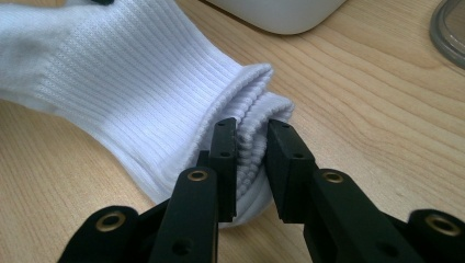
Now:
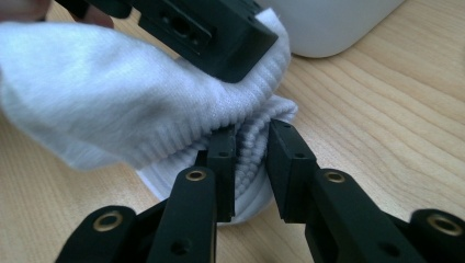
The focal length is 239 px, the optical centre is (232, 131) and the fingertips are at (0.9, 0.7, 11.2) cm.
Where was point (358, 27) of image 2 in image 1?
[325, 4]
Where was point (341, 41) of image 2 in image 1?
[310, 17]
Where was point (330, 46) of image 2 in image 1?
[300, 23]
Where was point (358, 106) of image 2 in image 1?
[329, 77]
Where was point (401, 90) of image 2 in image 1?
[367, 60]
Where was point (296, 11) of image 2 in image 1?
out of view
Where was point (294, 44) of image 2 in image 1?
[264, 20]
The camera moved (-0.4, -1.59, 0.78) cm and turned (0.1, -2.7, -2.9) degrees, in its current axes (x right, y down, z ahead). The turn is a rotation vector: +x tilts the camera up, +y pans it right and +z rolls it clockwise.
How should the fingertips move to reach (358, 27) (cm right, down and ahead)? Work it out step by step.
In image 1: (325, 4)
Lens distortion: small
Without the rotation = (325, 4) rotated by (-0.1, 2.7, 2.9) degrees = (345, 7)
Disparity in y = 7 - 27 = -20 px
Pixels from centre = 7 - 131 = -124 px
Depth = (focal length * move down - pixels from centre * move ahead) / disparity = (239 * (-1.59) - (-124) * 0.78) / (-20) = (-380.01 - (-96.72)) / (-20) = -283.29 / (-20) = 14.2 cm
Right of the camera = (x - centre x) * depth / focal length = (358 - 232) * 14.2 / 239 = 7.5 cm
Down from the camera = (y - centre y) * depth / focal length = (27 - 131) * 14.2 / 239 = -6.2 cm
From the fingertips = (right, down, depth) - fingertips = (7.5, -6.2, 14.2) - (0.9, 0.7, 11.2) = (6.6, -6.9, 3.0) cm
Is that point where the fingertips would close? no
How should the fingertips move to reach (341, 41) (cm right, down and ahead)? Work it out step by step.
In image 1: (310, 17)
Lens distortion: small
Without the rotation = (310, 17) rotated by (-0.1, 2.7, 2.9) degrees = (328, 20)
Disparity in y = 20 - 41 = -21 px
Pixels from centre = 20 - 131 = -111 px
Depth = (focal length * move down - pixels from centre * move ahead) / disparity = (239 * (-1.59) - (-111) * 0.78) / (-21) = (-380.01 - (-86.58)) / (-21) = -293.43 / (-21) = 14.0 cm
Right of the camera = (x - centre x) * depth / focal length = (341 - 232) * 14.0 / 239 = 6.4 cm
Down from the camera = (y - centre y) * depth / focal length = (41 - 131) * 14.0 / 239 = -5.3 cm
From the fingertips = (right, down, depth) - fingertips = (6.4, -5.3, 14.0) - (0.9, 0.7, 11.2) = (5.5, -6.0, 2.8) cm
Is that point where the fingertips would close? no
